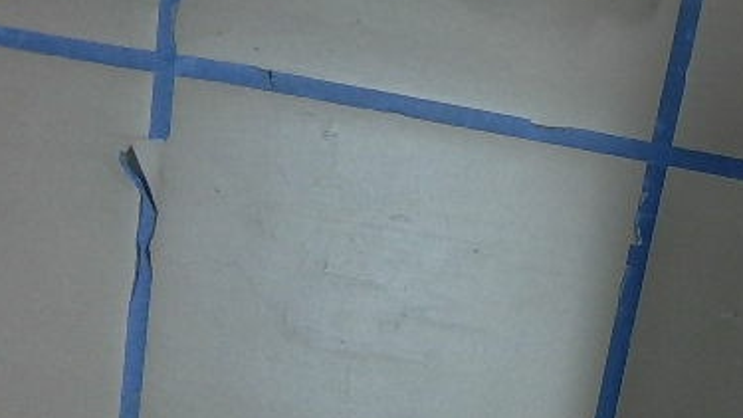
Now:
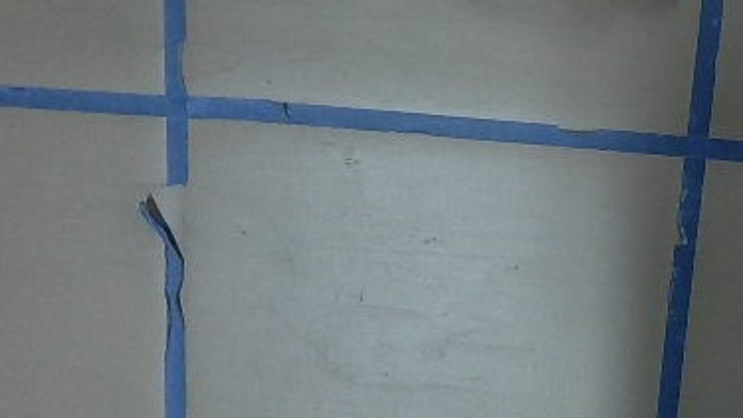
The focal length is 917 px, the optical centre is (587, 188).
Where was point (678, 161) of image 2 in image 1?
[641, 165]
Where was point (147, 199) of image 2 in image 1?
[128, 150]
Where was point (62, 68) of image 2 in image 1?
[57, 15]
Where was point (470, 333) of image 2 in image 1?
[427, 310]
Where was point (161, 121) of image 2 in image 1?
[148, 76]
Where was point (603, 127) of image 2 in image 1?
[573, 126]
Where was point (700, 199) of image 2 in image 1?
[658, 203]
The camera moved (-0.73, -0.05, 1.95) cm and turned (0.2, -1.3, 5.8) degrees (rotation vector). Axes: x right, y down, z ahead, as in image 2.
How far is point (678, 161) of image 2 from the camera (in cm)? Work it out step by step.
Same point in image 1: (641, 165)
Lens distortion: small
With the camera's turn undone = (641, 165) rotated by (-0.2, 1.3, -5.8) degrees = (659, 162)
Parallax in x = 659 - 678 = -19 px
Pixels from centre = 659 - 587 = 72 px
Depth = (focal length · move right - pixels from centre · move ahead) / parallax = (917 · (-0.73) - 72 · 1.95) / (-19) = (-669.41 - 140.4) / (-19) = -809.81 / (-19) = 42.6 cm
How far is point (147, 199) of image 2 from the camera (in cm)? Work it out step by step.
Same point in image 1: (128, 150)
Lens distortion: small
With the camera's turn undone = (128, 150) rotated by (-0.2, 1.3, -5.8) degrees = (152, 199)
Parallax in x = 152 - 147 = 5 px, too small to triangulate
Depth by eye ≈ 43.4 cm
